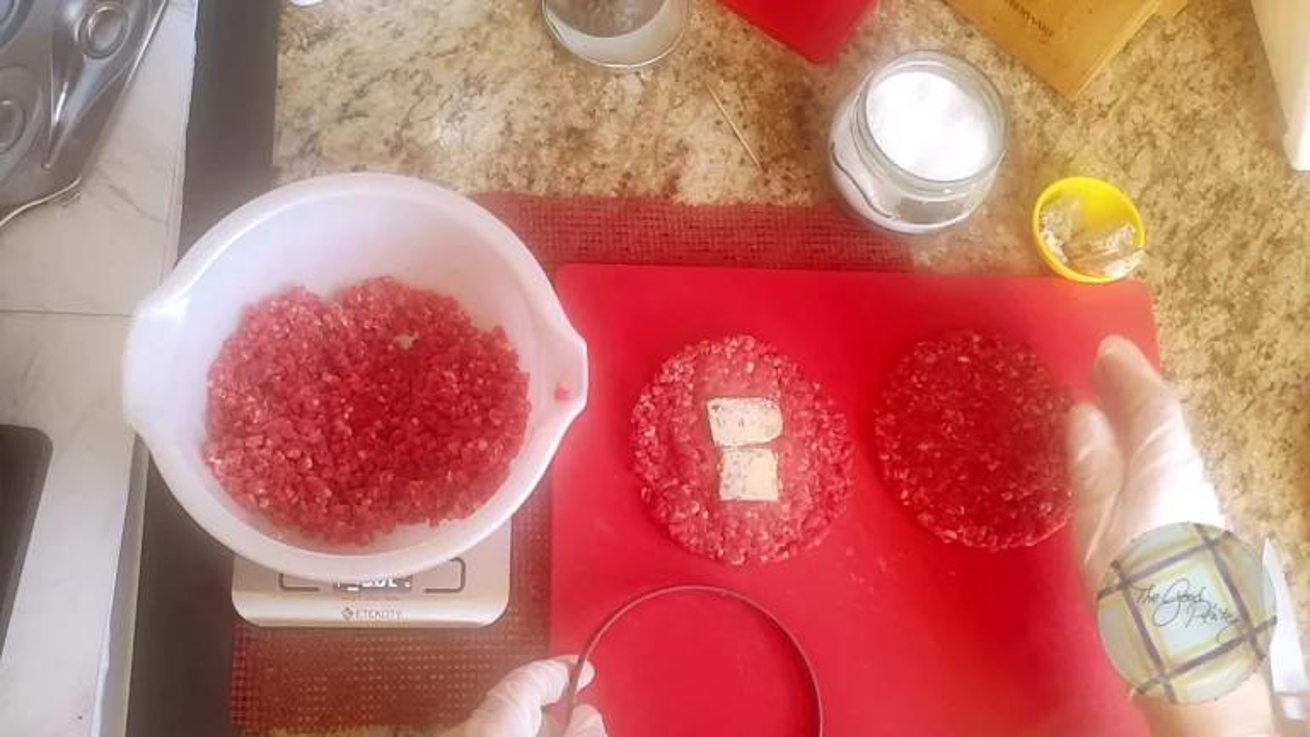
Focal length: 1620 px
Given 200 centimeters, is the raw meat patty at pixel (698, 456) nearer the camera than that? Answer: yes
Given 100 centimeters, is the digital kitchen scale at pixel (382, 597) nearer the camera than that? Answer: yes
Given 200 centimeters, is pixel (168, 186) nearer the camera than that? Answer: yes
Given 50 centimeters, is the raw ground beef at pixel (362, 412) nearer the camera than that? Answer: no
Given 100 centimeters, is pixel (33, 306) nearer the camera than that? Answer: yes
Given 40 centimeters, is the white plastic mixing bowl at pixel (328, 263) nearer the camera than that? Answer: no
